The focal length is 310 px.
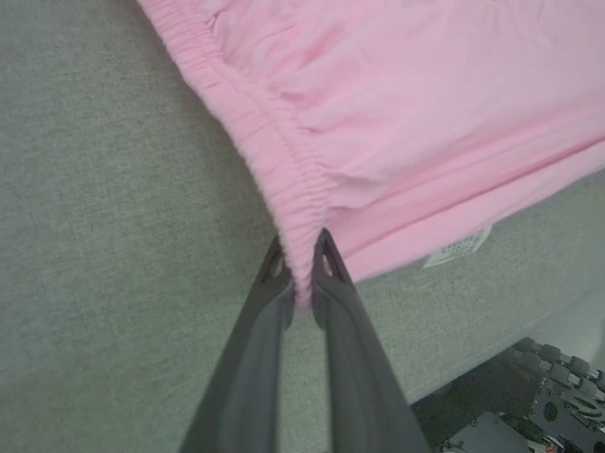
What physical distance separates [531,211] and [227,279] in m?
0.189

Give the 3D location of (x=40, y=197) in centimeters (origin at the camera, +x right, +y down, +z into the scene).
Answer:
(-11.4, -1.3, 12.7)

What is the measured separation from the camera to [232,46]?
5.72 inches

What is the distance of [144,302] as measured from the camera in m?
0.136

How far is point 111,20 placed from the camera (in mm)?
140

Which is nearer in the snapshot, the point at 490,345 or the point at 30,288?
the point at 30,288

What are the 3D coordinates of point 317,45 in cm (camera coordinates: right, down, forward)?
(0.8, -9.6, 15.9)

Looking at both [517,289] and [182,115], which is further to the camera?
[517,289]

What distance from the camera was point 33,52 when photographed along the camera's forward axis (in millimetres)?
131

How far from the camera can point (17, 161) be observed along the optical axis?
0.412 ft

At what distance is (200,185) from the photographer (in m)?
0.143

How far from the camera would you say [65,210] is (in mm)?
129

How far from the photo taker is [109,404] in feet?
0.431

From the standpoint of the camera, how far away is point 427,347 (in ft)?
0.571

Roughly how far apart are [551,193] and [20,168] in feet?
0.956

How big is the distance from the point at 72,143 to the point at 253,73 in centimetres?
8.9

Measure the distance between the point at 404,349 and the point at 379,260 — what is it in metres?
0.054

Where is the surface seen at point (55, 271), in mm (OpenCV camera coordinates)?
(-106, 20, 127)

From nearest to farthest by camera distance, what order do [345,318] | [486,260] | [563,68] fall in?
1. [345,318]
2. [486,260]
3. [563,68]

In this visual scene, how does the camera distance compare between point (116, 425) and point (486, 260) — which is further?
point (486, 260)

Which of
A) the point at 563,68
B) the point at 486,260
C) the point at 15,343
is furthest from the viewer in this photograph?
the point at 563,68

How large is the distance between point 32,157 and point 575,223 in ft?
1.014

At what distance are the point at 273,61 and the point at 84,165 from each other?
0.332 feet
